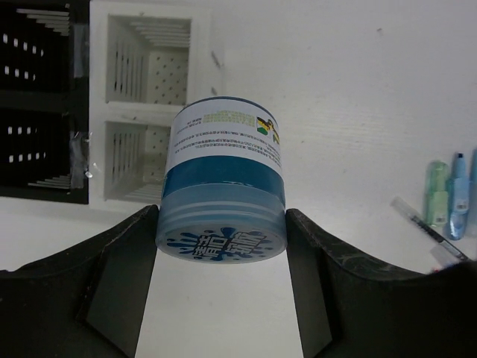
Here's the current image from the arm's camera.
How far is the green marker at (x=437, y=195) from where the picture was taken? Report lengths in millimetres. 379 millimetres.
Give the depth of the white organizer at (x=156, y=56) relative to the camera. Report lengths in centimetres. 35.9 centimetres.
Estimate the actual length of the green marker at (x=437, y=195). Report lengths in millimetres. 86 millimetres.
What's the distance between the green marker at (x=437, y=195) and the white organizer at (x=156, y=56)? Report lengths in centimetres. 40.2 centimetres.
